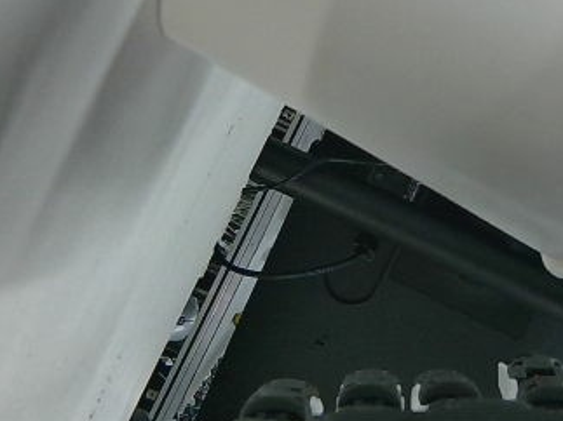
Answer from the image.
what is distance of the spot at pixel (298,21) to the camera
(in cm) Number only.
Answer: 16
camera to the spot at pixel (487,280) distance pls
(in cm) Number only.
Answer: 57
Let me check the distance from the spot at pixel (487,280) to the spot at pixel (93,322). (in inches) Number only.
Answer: 15
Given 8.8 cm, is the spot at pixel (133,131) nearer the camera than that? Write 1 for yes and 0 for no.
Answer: 0
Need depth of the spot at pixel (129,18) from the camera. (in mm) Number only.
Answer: 162
